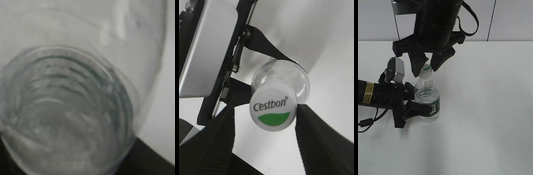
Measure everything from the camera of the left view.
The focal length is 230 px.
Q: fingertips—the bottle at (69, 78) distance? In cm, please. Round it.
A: Something like 9 cm.
